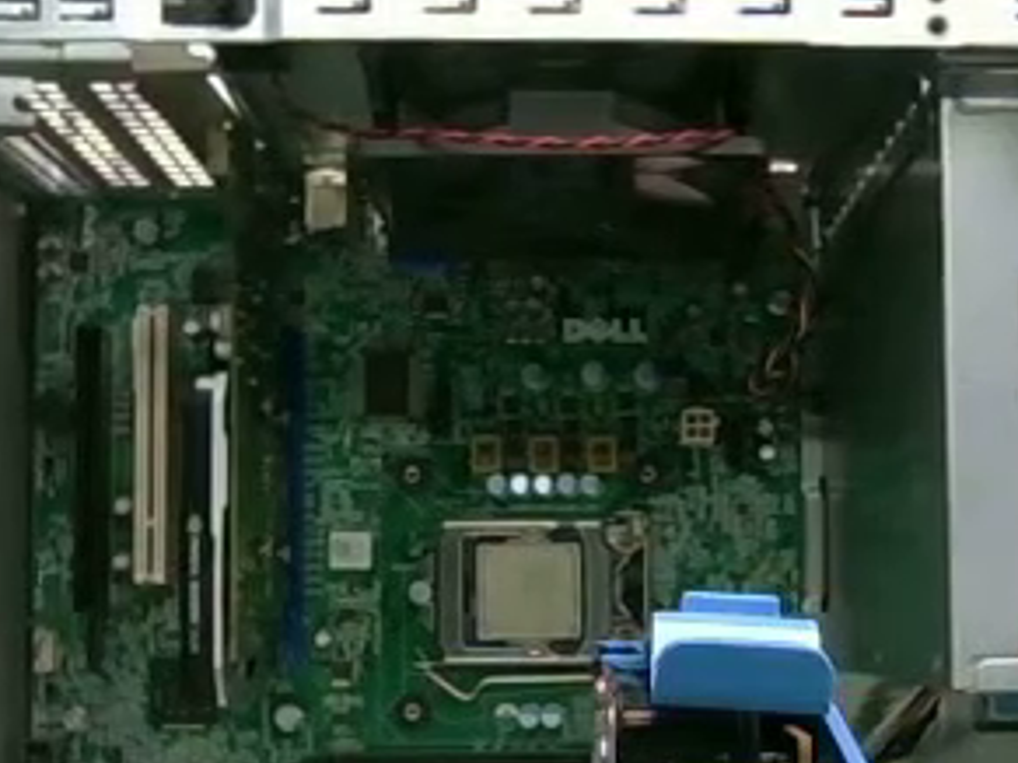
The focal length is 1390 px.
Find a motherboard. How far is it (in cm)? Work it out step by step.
Position in the image: (362, 495)
Opposite edges: (37, 579), (799, 593)
Apparent size = sqrt((799 - 37)^2 + (593 - 579)^2) = 762 px
Actual size ≈ 24.0 cm
Distance = focal length * actual size / apparent size = 1390 * 24.0 / 762 = 43.8 cm
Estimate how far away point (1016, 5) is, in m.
0.29
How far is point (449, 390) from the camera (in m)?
0.44
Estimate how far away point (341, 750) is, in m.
0.43
